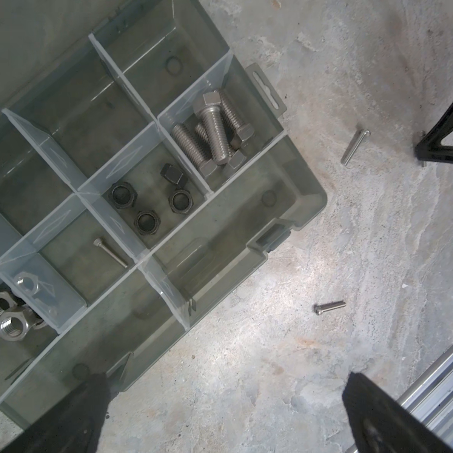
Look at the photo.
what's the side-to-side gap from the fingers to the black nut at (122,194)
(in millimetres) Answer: 93 millimetres left
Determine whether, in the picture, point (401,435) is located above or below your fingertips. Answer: Below
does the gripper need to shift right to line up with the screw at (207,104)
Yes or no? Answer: No
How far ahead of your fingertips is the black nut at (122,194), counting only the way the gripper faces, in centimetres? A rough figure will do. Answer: 16 centimetres
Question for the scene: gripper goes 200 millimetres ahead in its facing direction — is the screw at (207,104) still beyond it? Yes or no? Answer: No
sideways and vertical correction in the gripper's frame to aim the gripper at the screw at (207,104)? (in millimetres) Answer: 13 millimetres left; 87 millimetres up
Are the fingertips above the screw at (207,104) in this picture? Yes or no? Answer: No
